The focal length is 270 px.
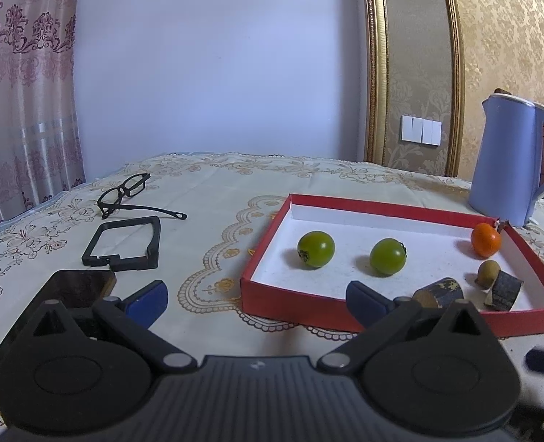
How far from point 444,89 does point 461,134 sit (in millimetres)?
183

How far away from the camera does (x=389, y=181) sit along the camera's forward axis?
20.93 inches

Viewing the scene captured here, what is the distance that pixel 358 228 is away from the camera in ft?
1.076

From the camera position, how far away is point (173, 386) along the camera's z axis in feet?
0.165

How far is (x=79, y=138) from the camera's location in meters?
0.974

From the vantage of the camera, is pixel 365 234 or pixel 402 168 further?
pixel 402 168

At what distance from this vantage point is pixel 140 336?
2.72 inches

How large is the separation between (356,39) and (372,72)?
17.5 centimetres

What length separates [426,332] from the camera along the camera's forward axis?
0.077 metres

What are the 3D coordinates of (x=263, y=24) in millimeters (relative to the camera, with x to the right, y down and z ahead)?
(-21, -711, 789)

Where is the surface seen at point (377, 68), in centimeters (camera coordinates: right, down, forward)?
(35.8, -50.2, 74.3)

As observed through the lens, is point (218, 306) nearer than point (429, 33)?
Yes

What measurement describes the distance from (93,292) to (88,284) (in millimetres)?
16

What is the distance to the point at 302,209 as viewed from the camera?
34.6 centimetres

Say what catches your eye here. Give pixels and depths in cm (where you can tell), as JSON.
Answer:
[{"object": "red tray", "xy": [403, 208], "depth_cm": 31.6}, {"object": "kettle", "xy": [505, 161]}]

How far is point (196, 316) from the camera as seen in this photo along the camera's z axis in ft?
0.638

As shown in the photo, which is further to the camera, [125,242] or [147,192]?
[147,192]

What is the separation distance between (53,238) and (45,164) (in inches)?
34.88
